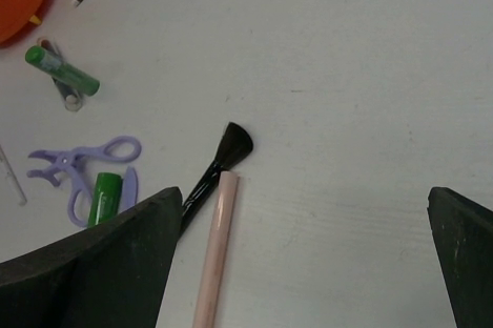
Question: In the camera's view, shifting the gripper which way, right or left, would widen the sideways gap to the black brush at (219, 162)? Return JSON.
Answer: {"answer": "right"}

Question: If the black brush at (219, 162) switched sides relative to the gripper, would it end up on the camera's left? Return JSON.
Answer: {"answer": "no"}

